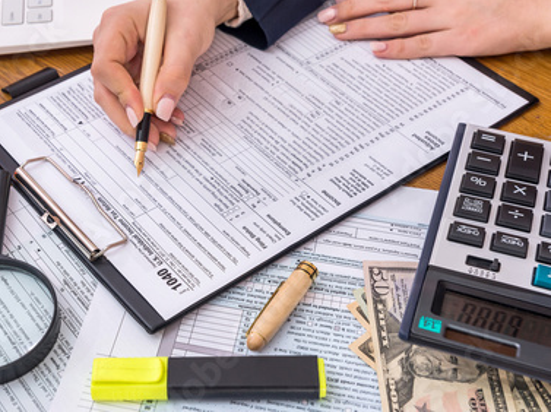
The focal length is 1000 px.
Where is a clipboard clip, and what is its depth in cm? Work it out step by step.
Position in the image: (60, 215)
Edge pixels: (21, 165), (108, 250)
Size in pixels = sqrt((108 - 21)**2 + (250 - 165)**2) = 122 px
Actual size ~ 6.5 cm
Depth = focal length * actual size / size in pixels = 1000 * 6.5 / 122 = 53.3 cm
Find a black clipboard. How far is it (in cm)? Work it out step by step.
Position in the image: (103, 260)
Edge pixels: (28, 199), (537, 98)
Size in pixels = sqrt((537 - 28)**2 + (199 - 98)**2) = 519 px
Actual size ~ 26.6 cm
Depth = focal length * actual size / size in pixels = 1000 * 26.6 / 519 = 51.3 cm
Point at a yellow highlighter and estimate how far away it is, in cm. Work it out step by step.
Position in the image: (209, 377)
Edge pixels: (92, 380), (323, 377)
Size in pixels = sqrt((323 - 92)**2 + (380 - 377)**2) = 231 px
Actual size ~ 10.7 cm
Depth = focal length * actual size / size in pixels = 1000 * 10.7 / 231 = 46.3 cm
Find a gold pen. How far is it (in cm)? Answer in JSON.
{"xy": [149, 72], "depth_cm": 57.5}
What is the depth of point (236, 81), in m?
0.615
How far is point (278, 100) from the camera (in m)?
0.601
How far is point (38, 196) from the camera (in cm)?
54.2
